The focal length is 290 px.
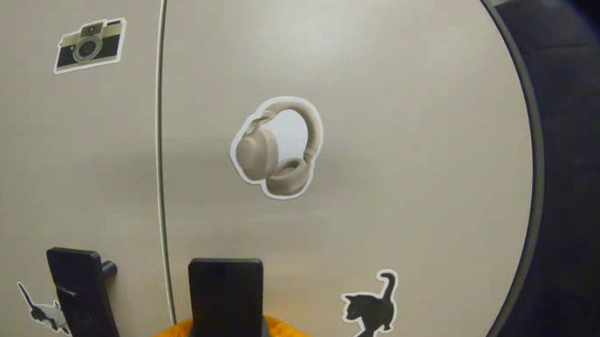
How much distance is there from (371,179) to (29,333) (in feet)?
0.938

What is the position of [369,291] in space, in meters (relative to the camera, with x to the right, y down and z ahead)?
(0.044, 0.077, 0.143)

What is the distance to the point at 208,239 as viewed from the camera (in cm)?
12.9

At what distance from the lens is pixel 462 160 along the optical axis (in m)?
0.152

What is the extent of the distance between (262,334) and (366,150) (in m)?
0.113

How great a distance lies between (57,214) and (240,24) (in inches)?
6.41

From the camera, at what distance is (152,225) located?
0.124 meters

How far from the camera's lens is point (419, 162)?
0.484 ft

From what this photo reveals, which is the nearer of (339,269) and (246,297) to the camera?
(246,297)

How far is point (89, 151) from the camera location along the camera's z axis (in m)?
0.117

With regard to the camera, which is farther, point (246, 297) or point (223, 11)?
point (223, 11)

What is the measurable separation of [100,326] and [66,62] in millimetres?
176

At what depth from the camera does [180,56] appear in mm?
127

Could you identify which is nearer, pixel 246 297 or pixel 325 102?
pixel 246 297

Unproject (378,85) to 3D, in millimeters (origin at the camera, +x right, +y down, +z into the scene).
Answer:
(45, -51, 144)

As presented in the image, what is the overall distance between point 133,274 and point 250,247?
69 mm

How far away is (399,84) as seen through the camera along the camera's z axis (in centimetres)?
14.7

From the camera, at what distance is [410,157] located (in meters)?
0.147

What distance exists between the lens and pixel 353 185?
0.141 meters

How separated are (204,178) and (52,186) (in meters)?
0.095

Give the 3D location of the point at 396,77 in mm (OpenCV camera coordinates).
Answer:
(58, -58, 146)
